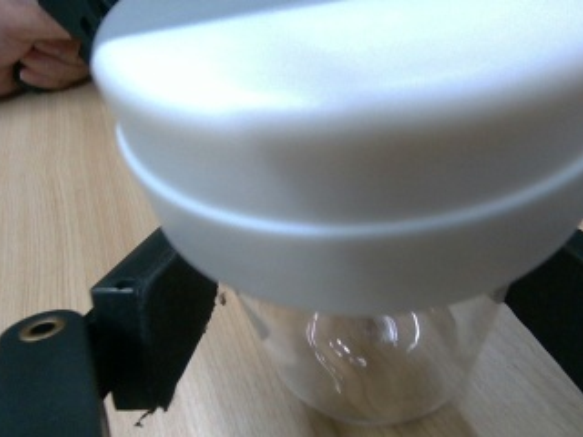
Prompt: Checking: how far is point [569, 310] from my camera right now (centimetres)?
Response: roughly 7.2 cm

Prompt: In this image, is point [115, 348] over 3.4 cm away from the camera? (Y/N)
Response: Y

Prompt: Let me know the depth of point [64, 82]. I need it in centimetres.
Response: roughly 32.3 cm

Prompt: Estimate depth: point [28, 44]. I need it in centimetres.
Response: roughly 29.0 cm

